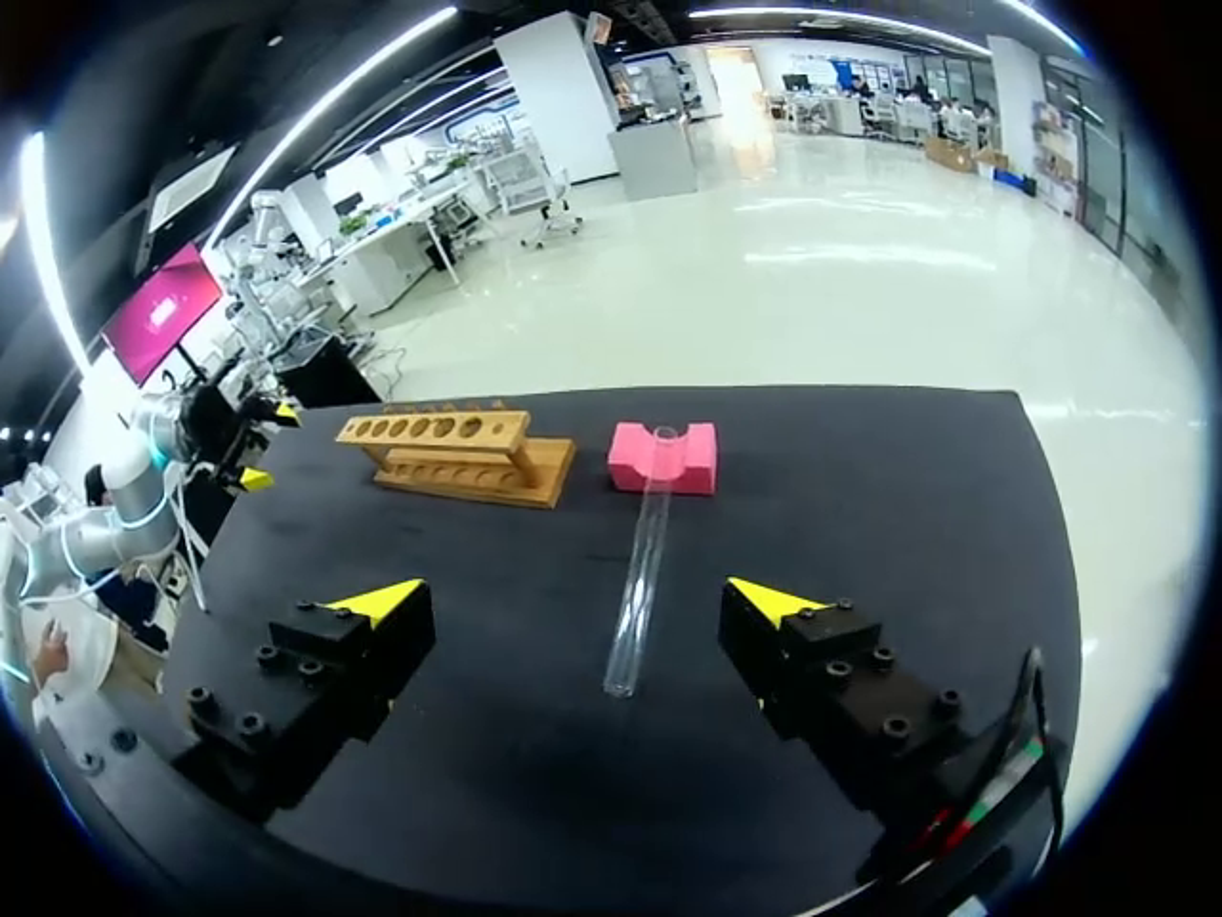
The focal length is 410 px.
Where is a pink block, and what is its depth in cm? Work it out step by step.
Position in the image: (684, 463)
Endpoints: (608, 458), (715, 458)
Span in pixels = 715 - 608 = 107 px
Physical span: about 8.0 cm
Depth = focal length * physical span / span in pixels = 410 * 8.0 / 107 = 30.7 cm
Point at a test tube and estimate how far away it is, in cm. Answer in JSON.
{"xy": [625, 658], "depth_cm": 24.2}
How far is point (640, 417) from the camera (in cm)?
38.0
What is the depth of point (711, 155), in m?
3.657
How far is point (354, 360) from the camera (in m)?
2.833
